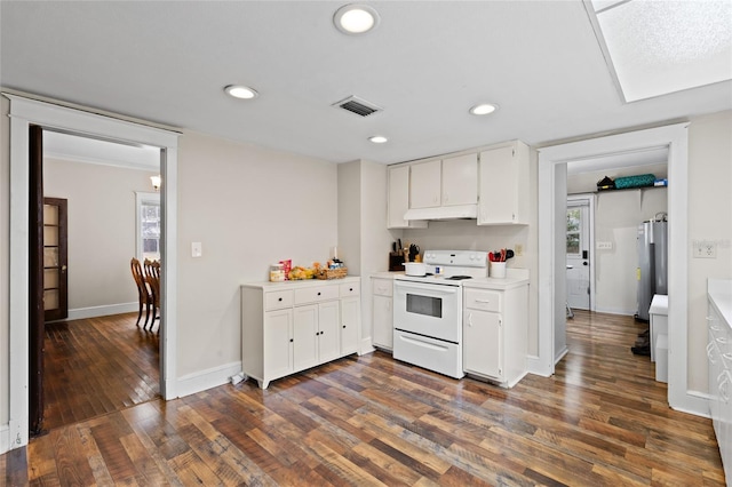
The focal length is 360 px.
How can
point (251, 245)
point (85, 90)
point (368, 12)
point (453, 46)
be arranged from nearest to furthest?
1. point (368, 12)
2. point (453, 46)
3. point (85, 90)
4. point (251, 245)

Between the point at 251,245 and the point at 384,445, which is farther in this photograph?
the point at 251,245

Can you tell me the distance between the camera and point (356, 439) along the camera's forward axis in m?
2.30

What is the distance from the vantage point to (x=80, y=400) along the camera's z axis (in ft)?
9.29

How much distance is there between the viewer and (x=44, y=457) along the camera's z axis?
2.10 m

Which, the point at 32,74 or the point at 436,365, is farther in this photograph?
the point at 436,365

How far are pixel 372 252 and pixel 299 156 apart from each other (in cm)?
135

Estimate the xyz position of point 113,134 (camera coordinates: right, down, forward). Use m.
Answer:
(-1.84, -0.80, 2.59)

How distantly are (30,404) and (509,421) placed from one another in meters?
3.20

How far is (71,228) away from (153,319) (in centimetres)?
218

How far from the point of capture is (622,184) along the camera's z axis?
5.63 metres

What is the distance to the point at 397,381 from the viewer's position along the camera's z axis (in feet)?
10.6

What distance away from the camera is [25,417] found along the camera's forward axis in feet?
7.29

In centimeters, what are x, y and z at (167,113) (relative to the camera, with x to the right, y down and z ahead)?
(-145, -95, 259)

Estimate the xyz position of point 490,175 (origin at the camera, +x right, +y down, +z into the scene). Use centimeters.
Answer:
(120, -66, 343)

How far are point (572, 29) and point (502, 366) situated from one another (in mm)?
2508

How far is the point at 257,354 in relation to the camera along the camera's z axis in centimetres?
316

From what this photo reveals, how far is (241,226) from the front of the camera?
337 centimetres

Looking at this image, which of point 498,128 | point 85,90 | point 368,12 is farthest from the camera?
point 498,128

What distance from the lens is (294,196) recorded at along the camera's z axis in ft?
12.6

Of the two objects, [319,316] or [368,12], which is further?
[319,316]

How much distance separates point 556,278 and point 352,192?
2335 mm

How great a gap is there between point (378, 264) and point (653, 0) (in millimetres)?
3187
